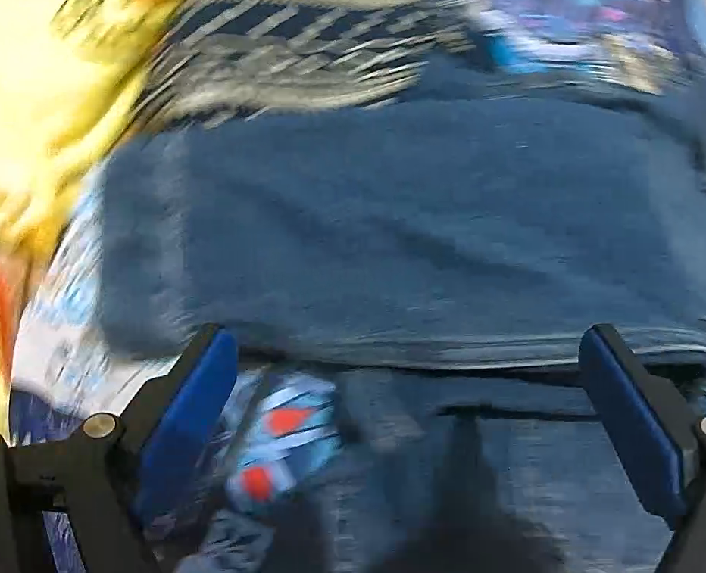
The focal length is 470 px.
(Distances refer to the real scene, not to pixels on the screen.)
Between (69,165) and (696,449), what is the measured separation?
27.3 cm

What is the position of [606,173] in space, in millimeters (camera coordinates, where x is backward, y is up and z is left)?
(-233, 61, -146)

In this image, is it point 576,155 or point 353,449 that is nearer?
point 353,449

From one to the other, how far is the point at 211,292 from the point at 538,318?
0.136m

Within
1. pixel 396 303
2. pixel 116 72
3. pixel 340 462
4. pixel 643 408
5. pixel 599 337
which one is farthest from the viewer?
pixel 116 72

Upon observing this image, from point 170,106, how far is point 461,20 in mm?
243

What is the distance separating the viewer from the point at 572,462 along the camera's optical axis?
158mm

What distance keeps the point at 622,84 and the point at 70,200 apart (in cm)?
34.3

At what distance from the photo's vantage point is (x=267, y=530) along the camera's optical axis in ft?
0.553

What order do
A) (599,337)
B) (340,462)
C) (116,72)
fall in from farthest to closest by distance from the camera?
(116,72) > (340,462) > (599,337)

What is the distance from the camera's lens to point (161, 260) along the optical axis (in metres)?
0.192

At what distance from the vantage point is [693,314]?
0.192 metres

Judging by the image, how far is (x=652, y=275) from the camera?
199 millimetres

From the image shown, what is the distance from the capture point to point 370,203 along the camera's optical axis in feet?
0.658

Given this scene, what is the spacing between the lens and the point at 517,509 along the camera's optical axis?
144mm

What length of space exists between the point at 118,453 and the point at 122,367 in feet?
0.454

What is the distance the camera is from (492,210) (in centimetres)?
21.2

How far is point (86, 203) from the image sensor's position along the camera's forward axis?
0.211 meters

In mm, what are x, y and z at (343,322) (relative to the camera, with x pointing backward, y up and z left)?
(-186, -15, 4)

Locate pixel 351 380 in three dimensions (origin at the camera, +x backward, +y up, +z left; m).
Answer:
(-0.178, -0.036, 0.001)

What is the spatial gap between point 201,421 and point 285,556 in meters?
0.100

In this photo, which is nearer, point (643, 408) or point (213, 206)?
point (643, 408)

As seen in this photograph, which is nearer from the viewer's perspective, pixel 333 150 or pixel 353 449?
pixel 353 449
